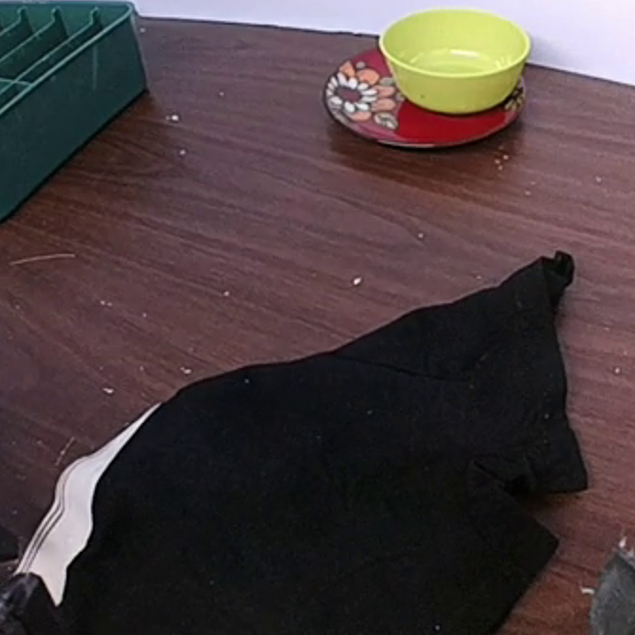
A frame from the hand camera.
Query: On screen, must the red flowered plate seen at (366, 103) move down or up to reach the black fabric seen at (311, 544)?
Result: Down.
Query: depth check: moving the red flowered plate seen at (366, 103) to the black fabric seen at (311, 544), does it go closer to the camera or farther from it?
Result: Closer.
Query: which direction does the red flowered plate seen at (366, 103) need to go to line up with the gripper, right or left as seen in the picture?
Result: Left.
